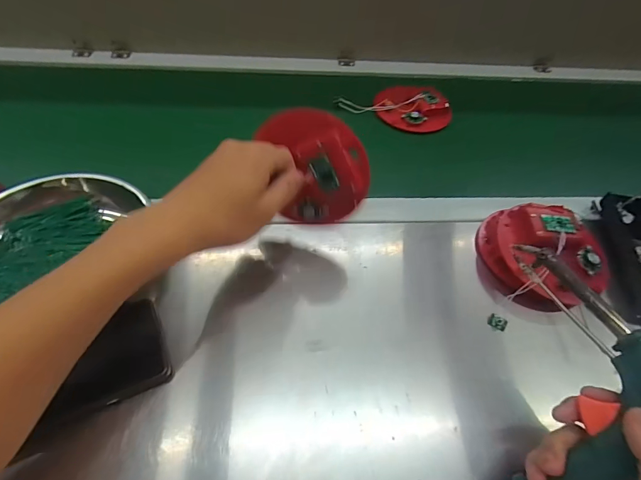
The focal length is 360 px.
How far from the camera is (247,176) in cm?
27.6

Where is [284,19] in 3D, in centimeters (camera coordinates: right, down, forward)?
(-13.2, -80.8, 132.1)

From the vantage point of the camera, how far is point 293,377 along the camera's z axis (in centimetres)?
46.9

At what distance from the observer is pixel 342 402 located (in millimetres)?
455

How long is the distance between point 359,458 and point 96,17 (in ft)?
4.34

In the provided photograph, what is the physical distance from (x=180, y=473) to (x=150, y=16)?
1317 mm

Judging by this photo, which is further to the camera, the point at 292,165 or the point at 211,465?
the point at 211,465

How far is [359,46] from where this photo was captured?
129.6 cm

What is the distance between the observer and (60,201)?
1.222 ft

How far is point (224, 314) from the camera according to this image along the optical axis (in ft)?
1.53

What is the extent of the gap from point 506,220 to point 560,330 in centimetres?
12.8

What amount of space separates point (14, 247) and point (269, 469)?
14.48 inches

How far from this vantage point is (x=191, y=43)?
1.29 metres

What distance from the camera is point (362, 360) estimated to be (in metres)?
0.47

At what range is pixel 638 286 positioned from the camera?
39.9cm

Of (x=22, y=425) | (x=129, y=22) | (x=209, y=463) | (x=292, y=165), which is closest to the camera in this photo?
(x=22, y=425)

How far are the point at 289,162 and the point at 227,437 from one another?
0.33 metres

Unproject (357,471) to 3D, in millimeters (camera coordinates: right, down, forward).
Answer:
(44, 270, 422)

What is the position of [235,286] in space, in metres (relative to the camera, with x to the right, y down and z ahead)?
(-0.112, 0.061, 0.475)

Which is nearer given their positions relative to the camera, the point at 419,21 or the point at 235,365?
the point at 235,365

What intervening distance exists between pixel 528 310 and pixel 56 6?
135.8 centimetres

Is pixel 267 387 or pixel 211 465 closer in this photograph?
pixel 211 465

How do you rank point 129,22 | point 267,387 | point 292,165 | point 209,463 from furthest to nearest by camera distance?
point 129,22
point 267,387
point 209,463
point 292,165
